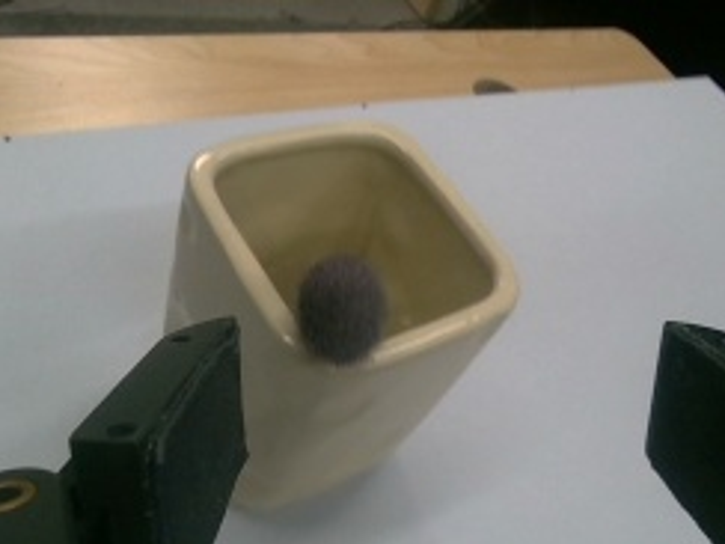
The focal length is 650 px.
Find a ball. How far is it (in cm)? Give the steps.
Location: (343, 307)
Opposite edges: (343, 254), (343, 364)
Apparent span = 364 - 254 = 110 px
Real span ≈ 2.4 cm
Depth = focal length * real span / apparent span = 650 * 2.4 / 110 = 14.2 cm
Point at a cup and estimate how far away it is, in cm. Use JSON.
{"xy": [375, 402], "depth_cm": 18.8}
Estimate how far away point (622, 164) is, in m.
0.468
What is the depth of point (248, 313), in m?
0.164
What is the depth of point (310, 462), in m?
0.206
